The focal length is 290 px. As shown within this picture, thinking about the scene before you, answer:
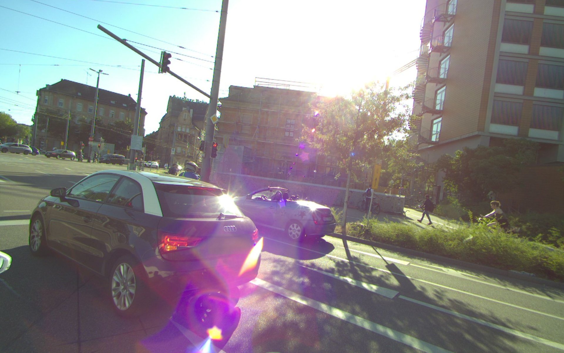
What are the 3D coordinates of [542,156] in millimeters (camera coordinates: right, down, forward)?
(24892, -2612, 27834)

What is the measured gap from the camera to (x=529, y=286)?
6.81 meters

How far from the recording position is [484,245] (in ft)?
27.1

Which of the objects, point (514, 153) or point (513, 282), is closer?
point (513, 282)

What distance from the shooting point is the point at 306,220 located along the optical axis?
8.14 metres

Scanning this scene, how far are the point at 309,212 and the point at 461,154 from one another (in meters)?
22.8

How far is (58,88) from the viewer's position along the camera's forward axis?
7660cm

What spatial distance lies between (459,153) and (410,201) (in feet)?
32.9

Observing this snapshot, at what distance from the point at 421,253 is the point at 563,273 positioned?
3.23m

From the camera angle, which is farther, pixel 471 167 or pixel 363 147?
pixel 471 167

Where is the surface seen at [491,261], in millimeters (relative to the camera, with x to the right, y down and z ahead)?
(5837, 2068, 8145)

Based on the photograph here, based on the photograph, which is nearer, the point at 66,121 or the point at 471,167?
the point at 471,167

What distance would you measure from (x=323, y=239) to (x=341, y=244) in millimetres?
640

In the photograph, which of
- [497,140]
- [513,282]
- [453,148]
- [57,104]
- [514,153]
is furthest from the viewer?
[57,104]

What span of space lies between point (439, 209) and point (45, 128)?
84513 millimetres

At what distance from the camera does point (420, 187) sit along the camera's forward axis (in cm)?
3556

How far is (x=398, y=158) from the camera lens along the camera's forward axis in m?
9.86

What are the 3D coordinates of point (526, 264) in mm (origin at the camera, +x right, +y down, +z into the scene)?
(6507, 2046, 7745)

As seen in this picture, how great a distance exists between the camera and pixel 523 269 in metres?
7.79

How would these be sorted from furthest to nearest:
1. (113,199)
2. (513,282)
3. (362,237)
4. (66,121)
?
1. (66,121)
2. (362,237)
3. (513,282)
4. (113,199)

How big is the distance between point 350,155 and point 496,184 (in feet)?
60.1

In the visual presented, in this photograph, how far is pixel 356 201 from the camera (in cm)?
2107

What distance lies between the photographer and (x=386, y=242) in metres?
9.71
